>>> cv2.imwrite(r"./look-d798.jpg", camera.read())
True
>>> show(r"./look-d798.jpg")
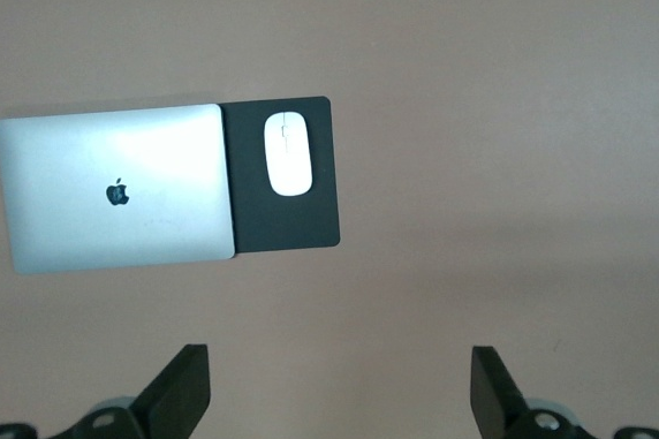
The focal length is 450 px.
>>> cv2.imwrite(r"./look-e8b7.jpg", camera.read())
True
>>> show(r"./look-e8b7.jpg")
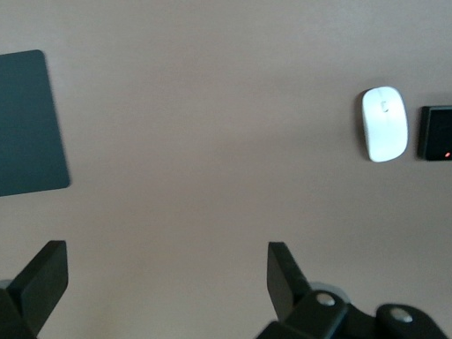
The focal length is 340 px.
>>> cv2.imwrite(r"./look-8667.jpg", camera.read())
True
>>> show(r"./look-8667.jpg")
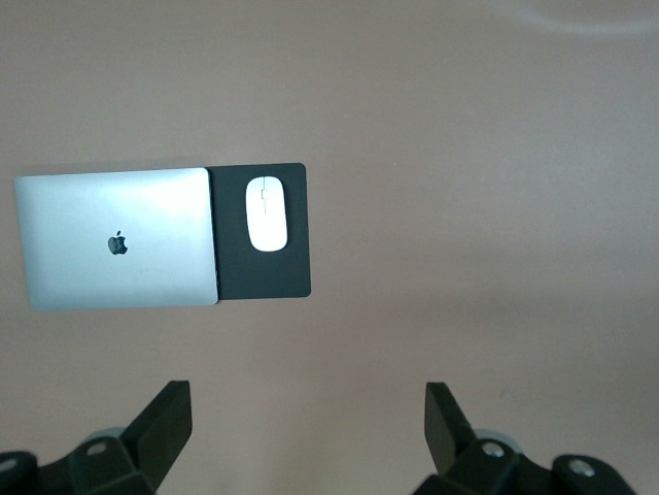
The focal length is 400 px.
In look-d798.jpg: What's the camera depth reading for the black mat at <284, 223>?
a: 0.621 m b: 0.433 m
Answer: a
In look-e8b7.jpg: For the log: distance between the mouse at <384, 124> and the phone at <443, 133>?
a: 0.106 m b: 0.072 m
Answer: a
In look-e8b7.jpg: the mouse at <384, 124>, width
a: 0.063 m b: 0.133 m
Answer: a
